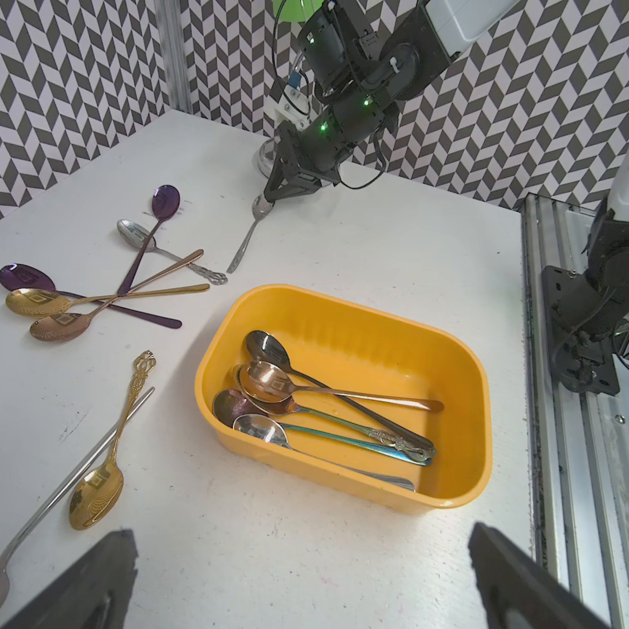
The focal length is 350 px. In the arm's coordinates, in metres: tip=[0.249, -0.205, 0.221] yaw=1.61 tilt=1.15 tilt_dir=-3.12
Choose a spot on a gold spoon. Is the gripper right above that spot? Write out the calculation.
Gold spoon: at (98, 490)
Spot straight below the gripper: (265, 602)
Offset right in the picture ≈ -0.135 m
Offset up in the picture ≈ 0.065 m
Picture right, in the arm's axes = (cos(yaw), sin(yaw)) = (cos(1.61), sin(1.61)) = (-0.039, 0.999)
Picture up, in the arm's axes = (-sin(yaw), cos(yaw)) = (-0.999, -0.039)
Move = offset right × picture right + offset up × picture up = -0.135 × (-0.039, 0.999) + 0.065 × (-0.999, -0.039) = (-0.060, -0.137) m
New position = tip + move = (0.249, -0.205) + (-0.060, -0.137) = (0.189, -0.342) m
Distance to move = √((-0.060)² + (-0.137)²) = 0.150 m
Lined up (within 0.02 m)? 0.150 ≥ 0.02, so no
